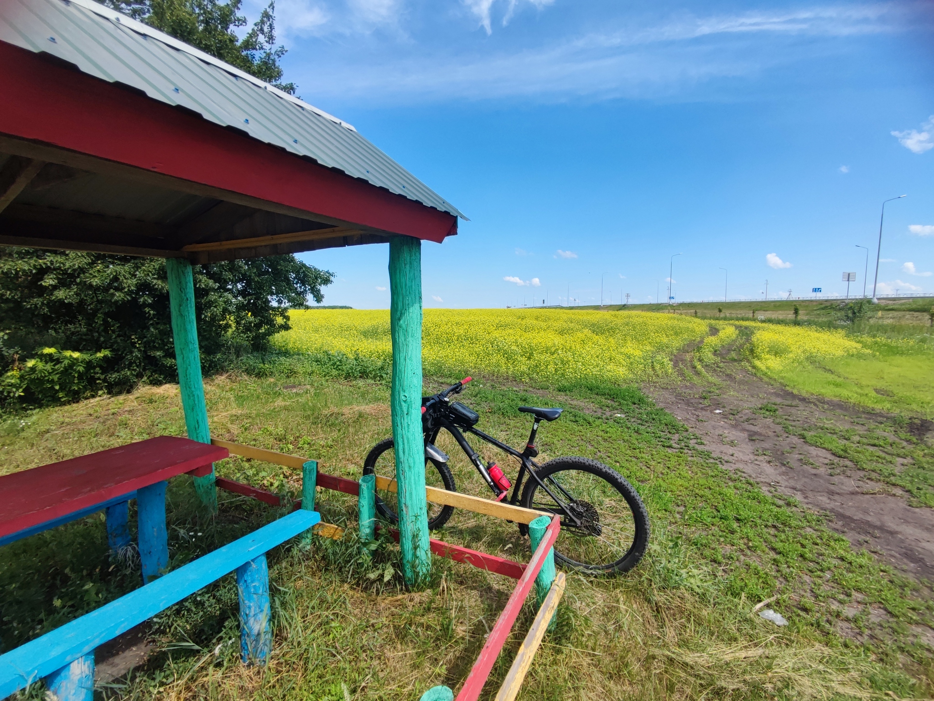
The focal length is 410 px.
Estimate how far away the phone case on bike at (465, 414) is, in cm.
301.0
